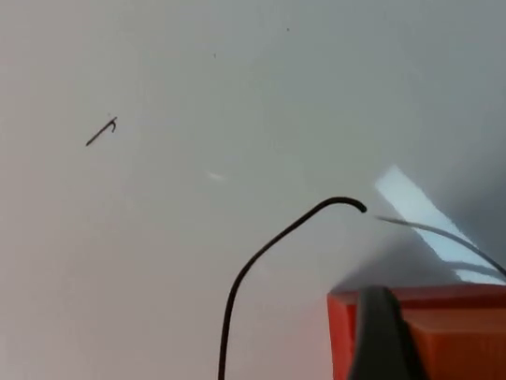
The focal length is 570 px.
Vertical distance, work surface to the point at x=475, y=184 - 0 centimetres
